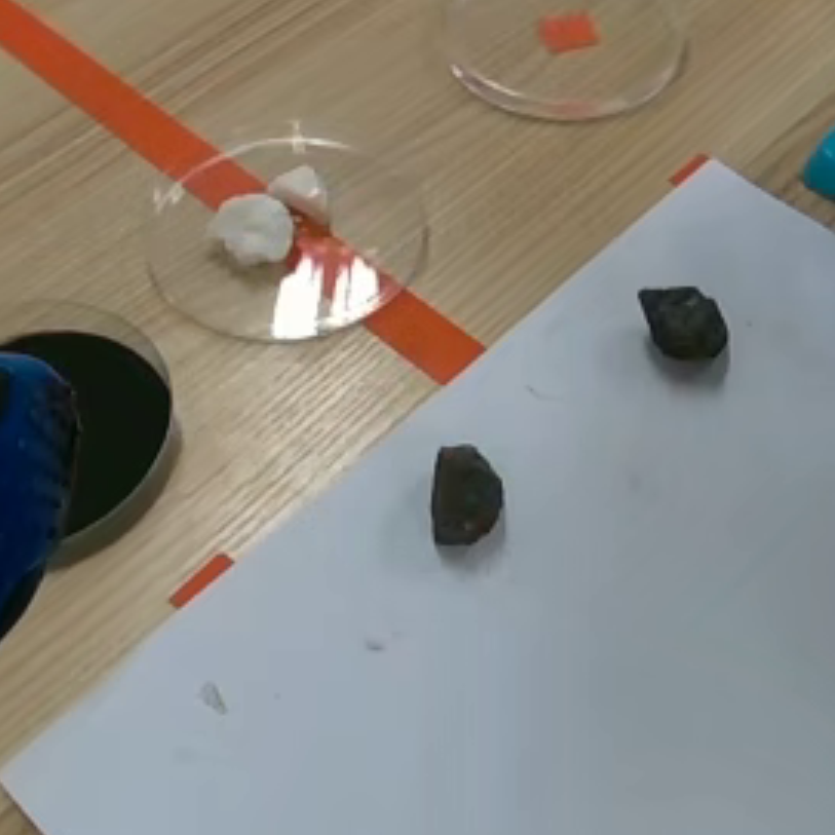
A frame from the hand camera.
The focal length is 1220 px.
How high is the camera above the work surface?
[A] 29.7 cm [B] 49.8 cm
A

